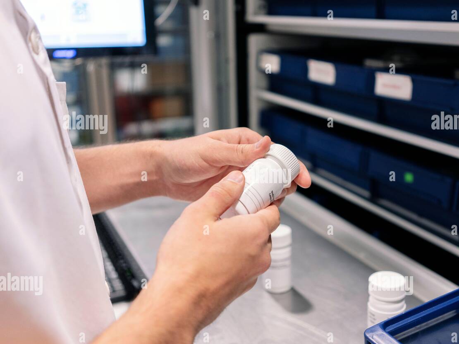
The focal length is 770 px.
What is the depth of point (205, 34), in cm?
208.7
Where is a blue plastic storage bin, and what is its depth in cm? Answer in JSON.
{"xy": [430, 106], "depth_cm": 147.8}
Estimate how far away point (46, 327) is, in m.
1.079
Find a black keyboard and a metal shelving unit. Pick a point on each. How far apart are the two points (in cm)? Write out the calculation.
Black keyboard: at (118, 262), depth ≈ 159.0 cm
Metal shelving unit: at (390, 132), depth ≈ 159.7 cm
Difference in the image plane ≈ 61.9 cm
Depth difference = 159.7 - 159.0 = 0.7 cm
Straight-line distance = √(difference in the image plane² + depth difference²) = √(61.9² + 0.7²) = 61.9 cm
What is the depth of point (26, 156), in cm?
105.9
